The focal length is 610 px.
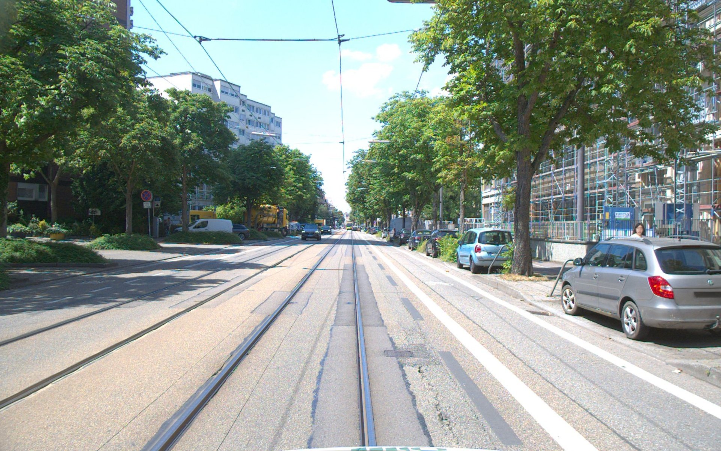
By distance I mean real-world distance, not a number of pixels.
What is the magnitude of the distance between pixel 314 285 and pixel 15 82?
37.2 ft

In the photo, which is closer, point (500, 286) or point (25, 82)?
point (500, 286)

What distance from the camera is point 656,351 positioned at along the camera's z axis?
8.34 metres

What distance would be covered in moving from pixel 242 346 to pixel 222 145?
38.1 metres

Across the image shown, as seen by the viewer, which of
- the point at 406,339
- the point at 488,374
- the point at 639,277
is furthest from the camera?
the point at 639,277

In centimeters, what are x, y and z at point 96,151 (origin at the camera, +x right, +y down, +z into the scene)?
(-1380, -341, 3102)

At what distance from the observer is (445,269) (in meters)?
23.4

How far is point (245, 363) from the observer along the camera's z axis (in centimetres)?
677

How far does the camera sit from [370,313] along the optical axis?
10.7 meters

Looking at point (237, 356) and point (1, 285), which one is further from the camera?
point (1, 285)

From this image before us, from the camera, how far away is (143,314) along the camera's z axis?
10222 millimetres

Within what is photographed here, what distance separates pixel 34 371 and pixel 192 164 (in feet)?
124

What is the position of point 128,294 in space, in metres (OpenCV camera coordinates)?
(-5.20, 1.51, 13.28)

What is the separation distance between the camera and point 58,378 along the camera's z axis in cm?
598

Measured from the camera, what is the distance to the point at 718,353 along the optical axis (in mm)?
8225

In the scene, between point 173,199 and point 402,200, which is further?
point 402,200

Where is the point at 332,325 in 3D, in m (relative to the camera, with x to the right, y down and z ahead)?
(-0.53, 1.53, 9.38)

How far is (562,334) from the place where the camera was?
9489 mm

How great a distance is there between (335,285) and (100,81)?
10075 mm

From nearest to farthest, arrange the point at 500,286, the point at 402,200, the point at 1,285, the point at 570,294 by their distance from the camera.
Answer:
1. the point at 570,294
2. the point at 1,285
3. the point at 500,286
4. the point at 402,200

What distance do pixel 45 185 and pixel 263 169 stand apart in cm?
2627

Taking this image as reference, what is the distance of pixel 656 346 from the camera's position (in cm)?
877

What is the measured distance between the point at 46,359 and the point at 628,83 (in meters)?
13.5
